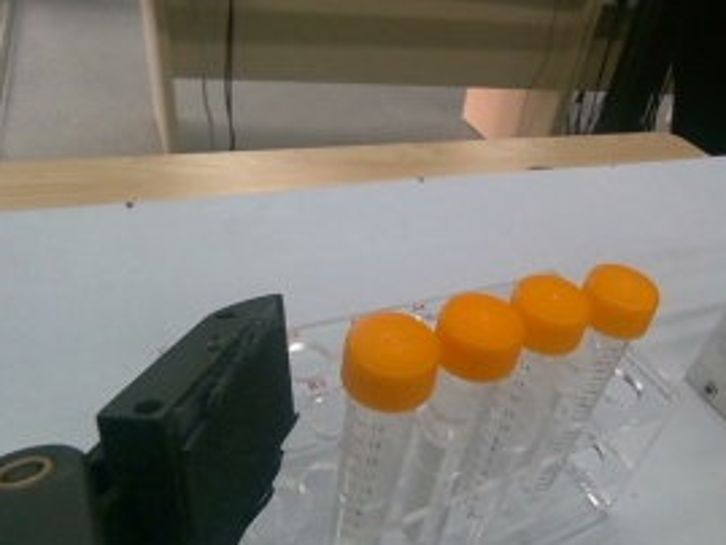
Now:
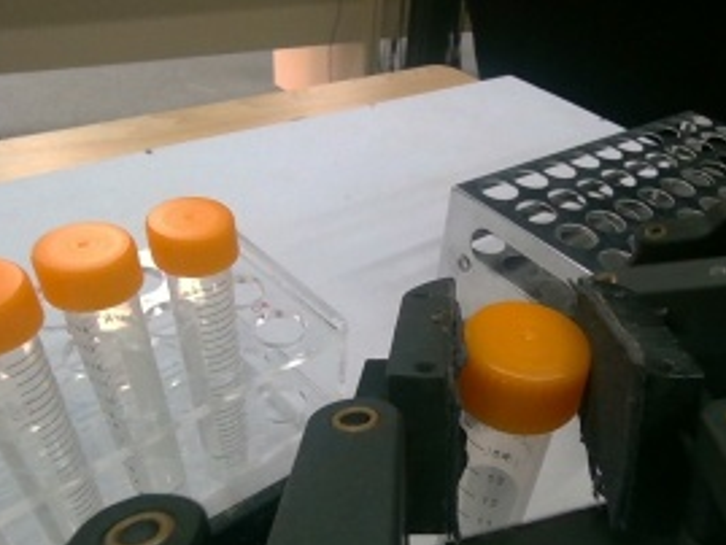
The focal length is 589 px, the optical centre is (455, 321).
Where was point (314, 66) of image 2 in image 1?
[505, 107]
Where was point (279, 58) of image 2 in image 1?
[472, 95]
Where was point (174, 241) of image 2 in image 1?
[612, 307]
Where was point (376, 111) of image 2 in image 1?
[616, 173]
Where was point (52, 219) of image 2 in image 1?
[348, 230]
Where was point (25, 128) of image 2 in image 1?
[248, 126]
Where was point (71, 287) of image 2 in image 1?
[545, 335]
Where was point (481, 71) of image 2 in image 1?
[675, 136]
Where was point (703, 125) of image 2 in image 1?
out of view
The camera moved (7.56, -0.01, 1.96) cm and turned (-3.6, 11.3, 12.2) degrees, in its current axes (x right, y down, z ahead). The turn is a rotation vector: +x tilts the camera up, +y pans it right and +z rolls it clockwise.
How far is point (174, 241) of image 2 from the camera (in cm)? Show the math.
Match in image 1: (612, 307)
Lens distortion: small
With the camera's turn undone = (612, 307) rotated by (3.6, -11.3, -12.2) degrees = (483, 251)
Disparity in x = 483 − 174 = 309 px
Pixels from centre = 483 − 455 = 28 px
Depth = (focal length × move right − pixels from centre × move ahead) / disparity = (589 × 7.56 − 28 × 1.96) / 309 = (4452.84 − 54.88) / 309 = 4397.96 / 309 = 14.2 cm
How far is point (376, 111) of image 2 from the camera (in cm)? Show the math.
Match in image 1: (616, 173)
Lens distortion: small
With the camera's turn undone = (616, 173) rotated by (3.6, -11.3, -12.2) degrees = (461, 120)
Disparity in x = 461 − 376 = 85 px
Pixels from centre = 461 − 455 = 6 px
Depth = (focal length × move right − pixels from centre × move ahead) / disparity = (589 × 7.56 − 6 × 1.96) / 85 = (4452.84 − 11.76) / 85 = 4441.08 / 85 = 52.2 cm
